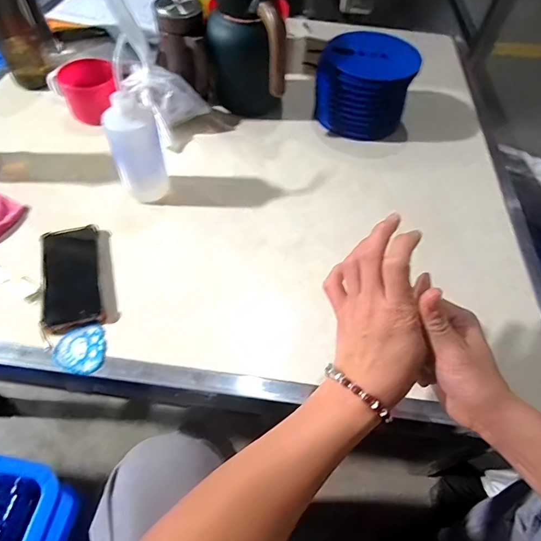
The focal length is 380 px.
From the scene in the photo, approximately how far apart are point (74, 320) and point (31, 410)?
21.62 inches

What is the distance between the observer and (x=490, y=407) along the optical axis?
0.318 m

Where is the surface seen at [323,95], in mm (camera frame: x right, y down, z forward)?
(98, -322, 708)

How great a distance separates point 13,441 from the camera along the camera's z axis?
2.751ft

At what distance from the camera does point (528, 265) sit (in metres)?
0.590

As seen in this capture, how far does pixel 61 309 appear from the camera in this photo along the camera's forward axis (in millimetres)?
486

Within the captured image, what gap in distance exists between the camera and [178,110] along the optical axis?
2.325ft

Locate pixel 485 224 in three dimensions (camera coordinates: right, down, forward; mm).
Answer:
(352, -75, 629)

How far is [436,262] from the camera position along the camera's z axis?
626 mm

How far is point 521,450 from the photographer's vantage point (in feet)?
1.056

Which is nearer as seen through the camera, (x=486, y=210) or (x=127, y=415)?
(x=486, y=210)

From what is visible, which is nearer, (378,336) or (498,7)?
(378,336)

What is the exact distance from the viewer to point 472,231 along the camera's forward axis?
2.058ft

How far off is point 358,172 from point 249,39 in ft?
1.012

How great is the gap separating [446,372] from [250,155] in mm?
516

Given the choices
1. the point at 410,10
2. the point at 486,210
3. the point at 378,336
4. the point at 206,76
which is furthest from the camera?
the point at 410,10

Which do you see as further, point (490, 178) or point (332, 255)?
point (490, 178)

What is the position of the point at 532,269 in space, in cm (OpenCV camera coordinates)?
(40.4, -0.2, 59.1)

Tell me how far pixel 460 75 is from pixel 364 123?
14.39 inches

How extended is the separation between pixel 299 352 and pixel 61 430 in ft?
2.225

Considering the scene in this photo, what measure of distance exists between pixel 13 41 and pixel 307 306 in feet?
2.453

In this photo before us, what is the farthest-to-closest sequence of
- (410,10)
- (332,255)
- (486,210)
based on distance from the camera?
(410,10) > (486,210) > (332,255)

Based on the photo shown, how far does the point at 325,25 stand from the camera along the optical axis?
39.29 inches
